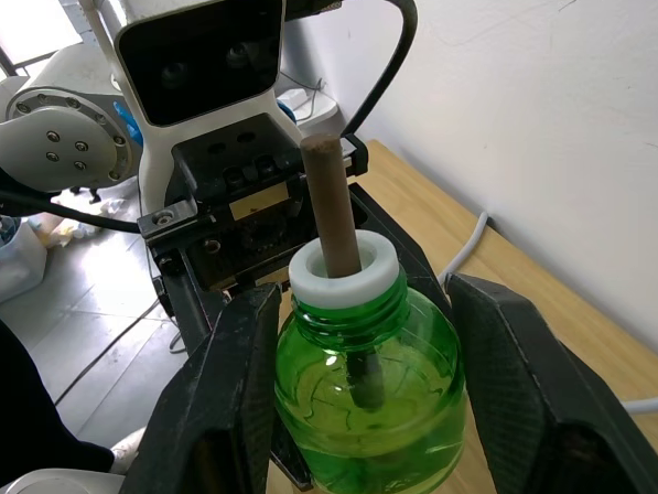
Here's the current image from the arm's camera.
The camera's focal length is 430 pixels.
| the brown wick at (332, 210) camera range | 74 millimetres |
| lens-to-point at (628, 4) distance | 208 millimetres |
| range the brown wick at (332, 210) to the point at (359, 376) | 34 millimetres |
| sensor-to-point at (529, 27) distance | 276 millimetres |
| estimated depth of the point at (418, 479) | 90 millimetres |
